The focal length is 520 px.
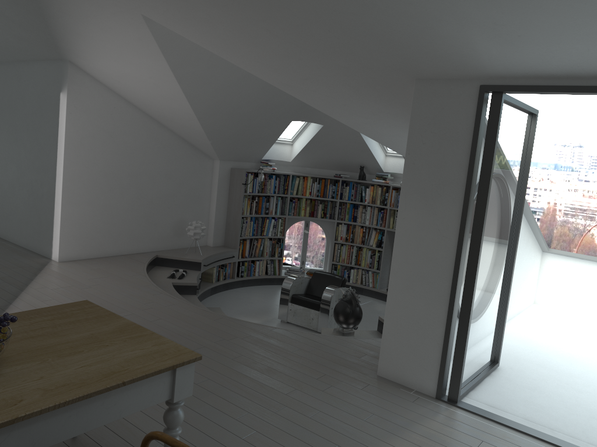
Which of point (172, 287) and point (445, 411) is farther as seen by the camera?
point (172, 287)

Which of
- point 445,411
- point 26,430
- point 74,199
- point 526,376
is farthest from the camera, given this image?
point 74,199

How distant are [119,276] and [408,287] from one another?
3.87m

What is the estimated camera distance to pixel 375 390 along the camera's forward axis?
4.05 metres

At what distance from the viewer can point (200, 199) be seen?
339 inches

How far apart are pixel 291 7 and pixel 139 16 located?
5.63 ft

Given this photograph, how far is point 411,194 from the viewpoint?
13.5 ft

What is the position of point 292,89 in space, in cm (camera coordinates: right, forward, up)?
(-6, 505, 115)

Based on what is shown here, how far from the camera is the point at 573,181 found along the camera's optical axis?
18977 millimetres

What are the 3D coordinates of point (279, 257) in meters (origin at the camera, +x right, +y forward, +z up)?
(-0.34, 9.37, -0.90)

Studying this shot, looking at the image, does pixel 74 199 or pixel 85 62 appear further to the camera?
pixel 74 199

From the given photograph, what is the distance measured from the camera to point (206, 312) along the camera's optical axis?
17.9 feet

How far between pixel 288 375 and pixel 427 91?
2.50m

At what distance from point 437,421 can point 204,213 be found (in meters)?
5.85

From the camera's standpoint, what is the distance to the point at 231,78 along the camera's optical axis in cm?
625

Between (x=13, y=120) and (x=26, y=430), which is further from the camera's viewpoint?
(x=13, y=120)

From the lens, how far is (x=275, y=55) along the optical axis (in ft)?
14.7

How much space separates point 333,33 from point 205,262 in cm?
494

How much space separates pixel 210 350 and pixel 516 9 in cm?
347

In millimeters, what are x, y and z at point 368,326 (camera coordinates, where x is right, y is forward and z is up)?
(1035, 7674, -1758)

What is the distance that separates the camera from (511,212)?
1296 cm

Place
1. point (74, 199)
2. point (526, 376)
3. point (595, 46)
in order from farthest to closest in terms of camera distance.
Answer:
point (74, 199) > point (526, 376) > point (595, 46)

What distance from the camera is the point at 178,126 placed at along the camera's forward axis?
24.8 ft
